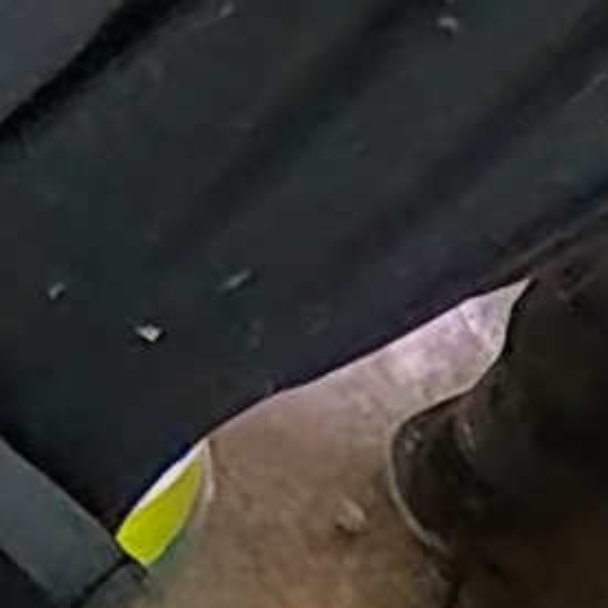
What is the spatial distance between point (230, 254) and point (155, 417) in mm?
51

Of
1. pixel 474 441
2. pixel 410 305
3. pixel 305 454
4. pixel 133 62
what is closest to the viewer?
pixel 133 62

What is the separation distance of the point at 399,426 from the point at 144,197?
395mm

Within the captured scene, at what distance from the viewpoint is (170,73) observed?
40.7 centimetres

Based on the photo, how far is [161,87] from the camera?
15.99 inches

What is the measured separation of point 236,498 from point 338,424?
66 mm

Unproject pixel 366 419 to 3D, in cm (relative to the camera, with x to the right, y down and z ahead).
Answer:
(3.3, 6.0, 78.8)

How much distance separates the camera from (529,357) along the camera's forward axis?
2.175 ft

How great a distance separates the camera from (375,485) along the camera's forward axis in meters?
0.77

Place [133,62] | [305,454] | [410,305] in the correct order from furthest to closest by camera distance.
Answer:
[305,454] > [410,305] > [133,62]

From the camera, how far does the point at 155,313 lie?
42.3 centimetres

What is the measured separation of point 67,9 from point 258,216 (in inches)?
3.13

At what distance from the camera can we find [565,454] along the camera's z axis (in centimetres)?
67.1

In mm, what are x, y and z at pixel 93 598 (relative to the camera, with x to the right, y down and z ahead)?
(-58, 81, 415)

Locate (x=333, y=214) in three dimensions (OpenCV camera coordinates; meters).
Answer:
(0.009, -0.025, 0.442)

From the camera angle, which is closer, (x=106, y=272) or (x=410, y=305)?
(x=106, y=272)

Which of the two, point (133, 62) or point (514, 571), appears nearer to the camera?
point (133, 62)

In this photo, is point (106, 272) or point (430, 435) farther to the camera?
point (430, 435)

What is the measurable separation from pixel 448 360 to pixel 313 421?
0.08 m

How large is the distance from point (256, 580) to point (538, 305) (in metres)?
0.21

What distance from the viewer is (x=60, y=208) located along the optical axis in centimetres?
39.7

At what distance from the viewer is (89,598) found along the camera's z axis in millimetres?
415

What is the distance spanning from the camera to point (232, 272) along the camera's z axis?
43.3cm
